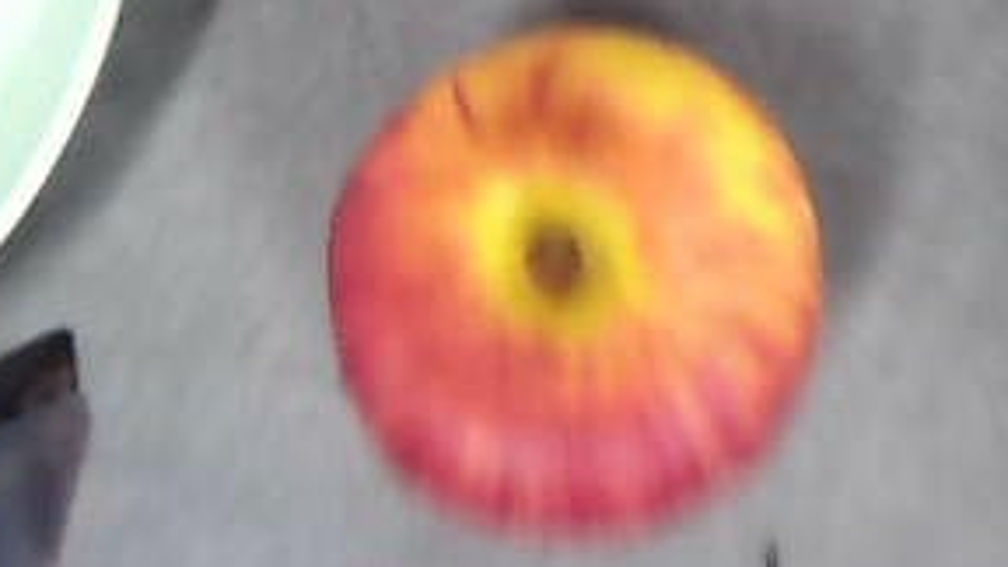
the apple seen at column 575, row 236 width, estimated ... 6.5 cm
